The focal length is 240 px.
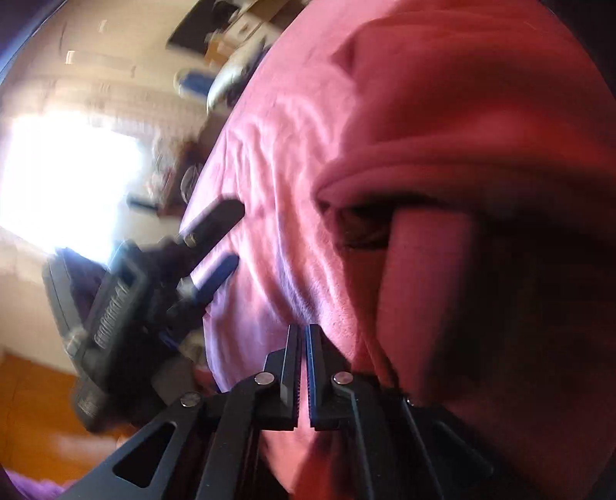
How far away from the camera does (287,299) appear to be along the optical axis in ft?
0.562

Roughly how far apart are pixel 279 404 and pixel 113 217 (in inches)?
88.39

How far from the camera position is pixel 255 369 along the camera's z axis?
188 mm

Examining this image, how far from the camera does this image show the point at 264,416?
0.206 ft

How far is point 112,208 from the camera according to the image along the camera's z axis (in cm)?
148.4

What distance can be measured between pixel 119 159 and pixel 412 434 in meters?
2.157

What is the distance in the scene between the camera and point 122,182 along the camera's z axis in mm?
1420

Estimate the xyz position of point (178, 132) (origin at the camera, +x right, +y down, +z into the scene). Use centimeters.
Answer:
(-87.9, -94.2, 128.3)

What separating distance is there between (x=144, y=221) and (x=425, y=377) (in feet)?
7.153

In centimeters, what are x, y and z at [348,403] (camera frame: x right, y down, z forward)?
(1.4, 4.4, 6.8)

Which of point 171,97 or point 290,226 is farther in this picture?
point 171,97

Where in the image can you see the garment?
[462, 115]

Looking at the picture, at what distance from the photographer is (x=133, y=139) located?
3.966 feet

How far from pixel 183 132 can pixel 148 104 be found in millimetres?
396

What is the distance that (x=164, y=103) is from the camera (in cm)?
118.1

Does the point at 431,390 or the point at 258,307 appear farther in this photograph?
the point at 258,307

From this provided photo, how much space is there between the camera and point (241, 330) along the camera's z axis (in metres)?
0.217

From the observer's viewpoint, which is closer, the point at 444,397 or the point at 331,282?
the point at 444,397
